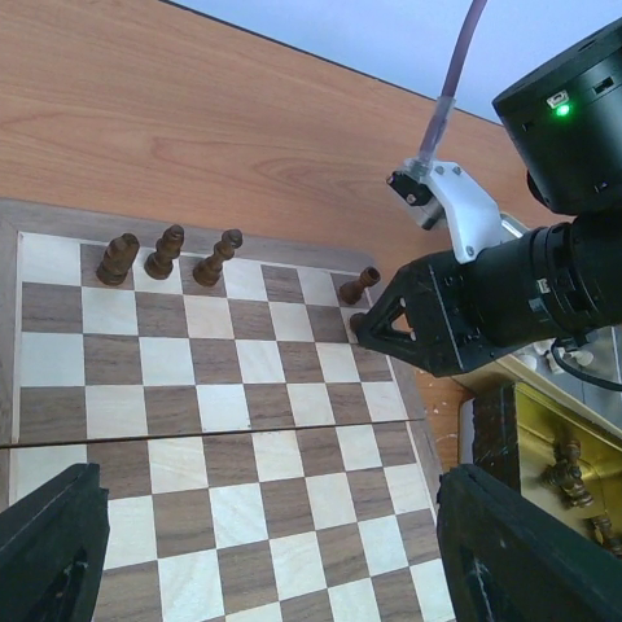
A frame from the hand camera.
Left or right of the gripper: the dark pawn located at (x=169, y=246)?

left

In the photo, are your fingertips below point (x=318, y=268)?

yes

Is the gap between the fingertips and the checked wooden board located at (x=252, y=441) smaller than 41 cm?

yes

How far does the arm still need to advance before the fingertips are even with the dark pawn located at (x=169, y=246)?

about 21 cm

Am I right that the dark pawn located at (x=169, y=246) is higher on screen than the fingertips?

yes

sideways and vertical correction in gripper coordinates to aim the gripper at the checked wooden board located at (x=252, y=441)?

left: 1 cm / down: 12 cm

